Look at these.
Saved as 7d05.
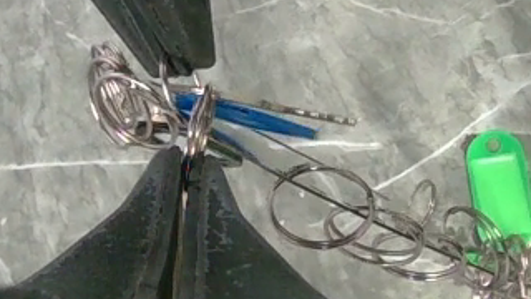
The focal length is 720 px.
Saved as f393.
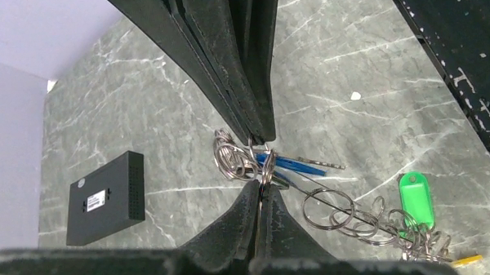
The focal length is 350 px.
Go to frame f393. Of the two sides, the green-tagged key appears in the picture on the right.
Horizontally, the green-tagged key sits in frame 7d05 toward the right.
